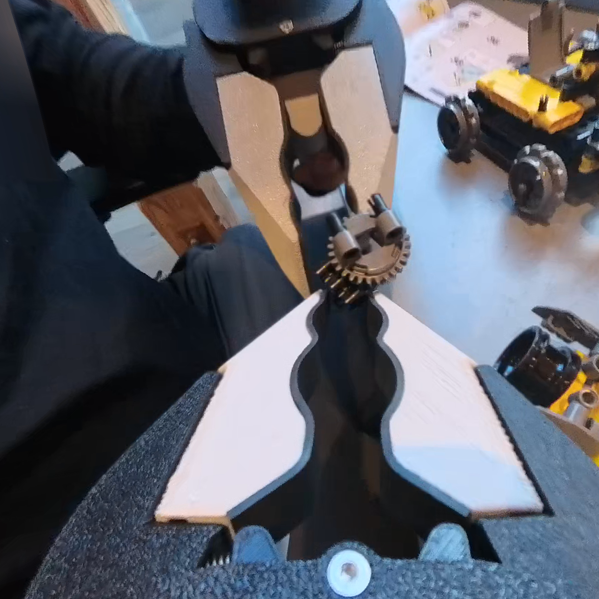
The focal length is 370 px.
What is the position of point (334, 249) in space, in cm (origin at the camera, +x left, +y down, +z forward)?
(-1.3, -1.6, 13.0)

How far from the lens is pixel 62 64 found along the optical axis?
1.175 feet

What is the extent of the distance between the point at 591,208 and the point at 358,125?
15.6 centimetres

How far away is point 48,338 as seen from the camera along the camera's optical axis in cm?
22.3

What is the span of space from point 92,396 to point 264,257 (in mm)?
227

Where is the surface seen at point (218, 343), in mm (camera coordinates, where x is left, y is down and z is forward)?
(70, 43, 350)

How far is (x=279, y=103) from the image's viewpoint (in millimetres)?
166

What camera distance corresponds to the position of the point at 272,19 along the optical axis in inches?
6.77

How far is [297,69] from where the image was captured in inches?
7.29

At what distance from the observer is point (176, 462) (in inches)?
2.87

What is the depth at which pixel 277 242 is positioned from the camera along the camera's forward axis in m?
0.158

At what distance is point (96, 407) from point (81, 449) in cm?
2.2

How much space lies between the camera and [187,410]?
0.085 metres

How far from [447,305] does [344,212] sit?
107 millimetres

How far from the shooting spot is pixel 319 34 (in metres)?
0.171

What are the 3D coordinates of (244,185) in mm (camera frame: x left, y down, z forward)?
(20, -45, 162)
